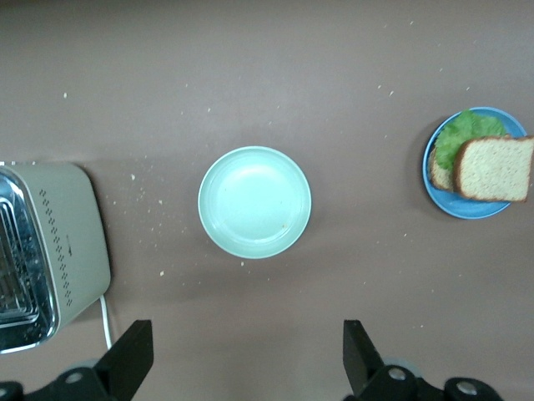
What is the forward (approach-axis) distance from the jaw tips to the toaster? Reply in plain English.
The toaster: 26.5 centimeters.
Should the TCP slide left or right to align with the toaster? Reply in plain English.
I'm going with left.
